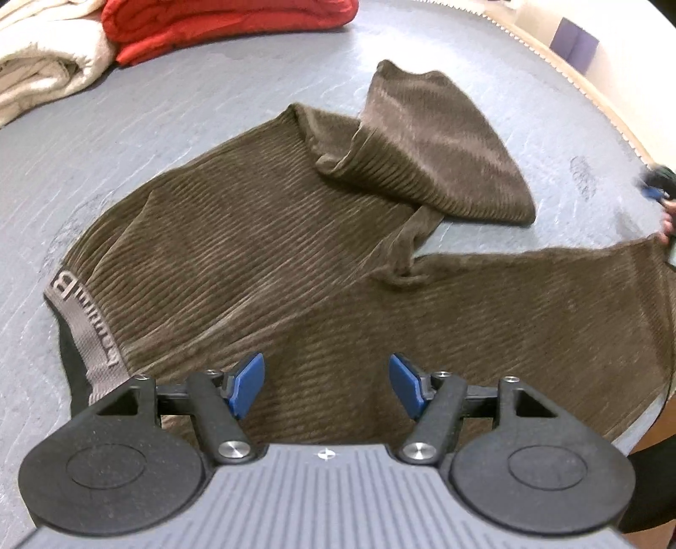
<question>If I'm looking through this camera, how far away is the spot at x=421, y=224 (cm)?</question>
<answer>28.2 cm</answer>
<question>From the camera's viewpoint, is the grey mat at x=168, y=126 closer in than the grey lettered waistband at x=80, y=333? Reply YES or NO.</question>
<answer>NO</answer>
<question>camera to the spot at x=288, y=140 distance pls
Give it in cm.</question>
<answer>32.5 cm</answer>
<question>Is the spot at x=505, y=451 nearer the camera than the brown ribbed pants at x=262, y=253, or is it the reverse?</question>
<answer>the spot at x=505, y=451</answer>
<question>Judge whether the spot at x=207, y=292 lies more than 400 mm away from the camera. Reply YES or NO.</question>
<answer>NO</answer>
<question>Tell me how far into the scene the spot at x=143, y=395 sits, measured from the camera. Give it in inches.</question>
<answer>3.1 in</answer>
